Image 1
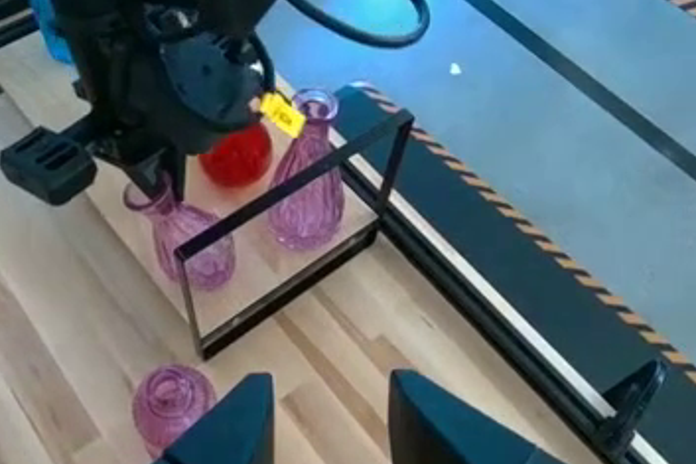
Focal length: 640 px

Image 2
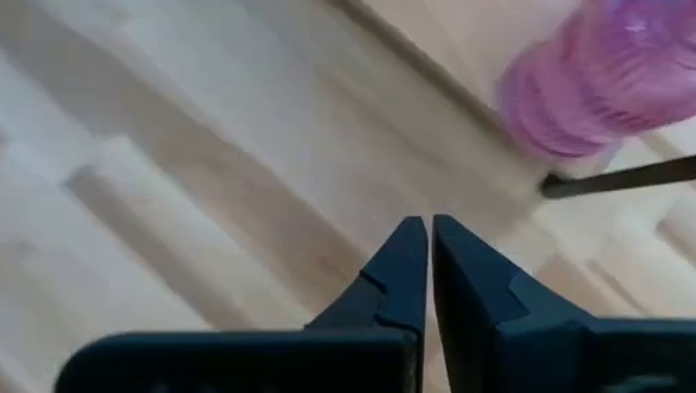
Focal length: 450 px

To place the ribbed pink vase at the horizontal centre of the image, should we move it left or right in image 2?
left
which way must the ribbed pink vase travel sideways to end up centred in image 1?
right
